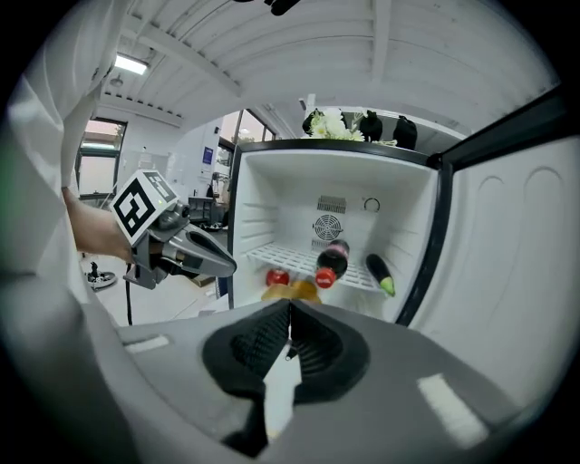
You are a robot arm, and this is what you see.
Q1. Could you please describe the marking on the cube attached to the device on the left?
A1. Black-and-white square fiducial pattern

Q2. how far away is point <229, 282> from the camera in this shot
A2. 0.34m

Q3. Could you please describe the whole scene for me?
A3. An open refrigerator with a white interior stands in a bright room, holding a dark bottle with a red cap, an eggplant-like item and some red and yellow-orange items. A gripper with dark jaws is in the foreground, and a person's arm is next to a second gripper carrying a patterned cube on the left. Pale flowers and dark objects sit on top of the refrigerator.

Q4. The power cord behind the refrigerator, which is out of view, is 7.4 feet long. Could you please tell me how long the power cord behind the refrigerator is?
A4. The power cord is 7.4 feet long.

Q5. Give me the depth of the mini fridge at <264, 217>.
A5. 0.40m

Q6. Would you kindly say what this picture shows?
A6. A wide-angle gripper camera view shows an open refrigerator with a few items on its shelf, while a person's arm is beside another gripper device on the left.

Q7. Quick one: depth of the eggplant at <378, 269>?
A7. 0.29m

